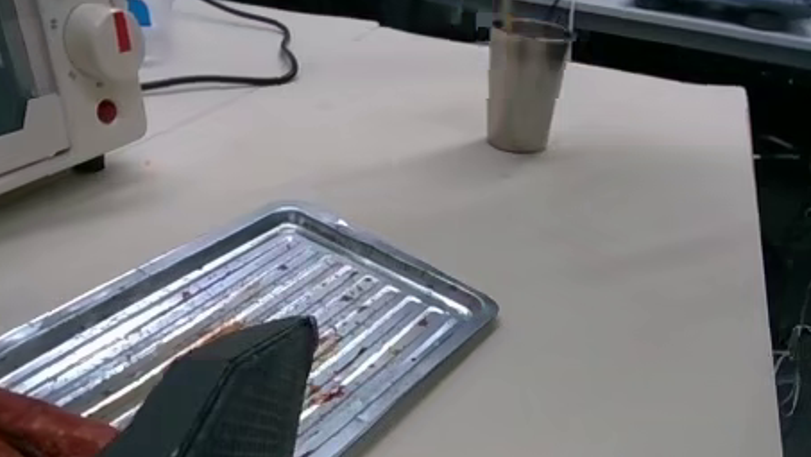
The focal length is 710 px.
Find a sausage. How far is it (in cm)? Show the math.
Pixel: (54, 438)
Edges: (27, 456), (46, 404)
Size in the image = sqrt((46 - 27)**2 + (456 - 404)**2) = 55 px
Actual size ~ 1.7 cm
Distance = focal length * actual size / size in the image = 710 * 1.7 / 55 = 21.9 cm
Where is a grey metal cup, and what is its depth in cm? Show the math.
Pixel: (529, 47)
Edges: (521, 153), (532, 21)
Size in the image = sqrt((532 - 521)**2 + (153 - 21)**2) = 132 px
Actual size ~ 9.4 cm
Distance = focal length * actual size / size in the image = 710 * 9.4 / 132 = 50.6 cm
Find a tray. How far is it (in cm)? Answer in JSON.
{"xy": [392, 316], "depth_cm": 32.6}
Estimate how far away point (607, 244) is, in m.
0.419
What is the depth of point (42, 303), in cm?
30.9
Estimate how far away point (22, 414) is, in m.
0.228
